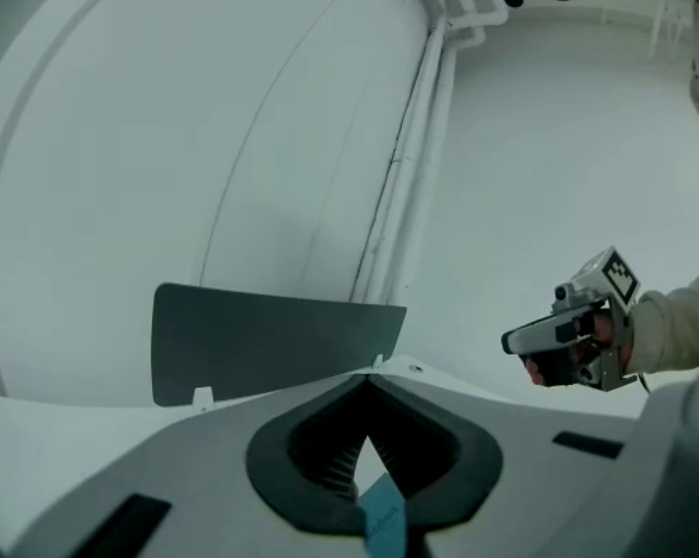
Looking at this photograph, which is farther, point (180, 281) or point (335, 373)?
point (335, 373)

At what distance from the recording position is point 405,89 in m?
0.74

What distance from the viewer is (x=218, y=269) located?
17.30 inches

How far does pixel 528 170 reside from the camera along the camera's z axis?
2.431ft

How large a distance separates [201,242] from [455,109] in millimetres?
1426

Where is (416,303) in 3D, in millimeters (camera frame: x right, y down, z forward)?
(320, 118, 973)

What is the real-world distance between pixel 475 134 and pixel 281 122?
1027 mm

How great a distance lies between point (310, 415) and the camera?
0.07m

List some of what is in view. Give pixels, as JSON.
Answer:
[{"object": "notebook", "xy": [382, 522]}]

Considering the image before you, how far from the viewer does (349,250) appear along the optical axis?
73.6cm

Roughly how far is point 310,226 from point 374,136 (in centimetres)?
43.8

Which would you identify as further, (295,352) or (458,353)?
(458,353)

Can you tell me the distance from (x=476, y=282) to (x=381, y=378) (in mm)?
915

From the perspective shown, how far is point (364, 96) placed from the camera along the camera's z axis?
1.968 feet

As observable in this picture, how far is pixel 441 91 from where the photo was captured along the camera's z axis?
35.22 inches

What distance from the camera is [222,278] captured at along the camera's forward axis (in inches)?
17.76

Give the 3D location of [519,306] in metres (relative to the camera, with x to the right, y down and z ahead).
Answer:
(0.722, 0.120, 0.735)
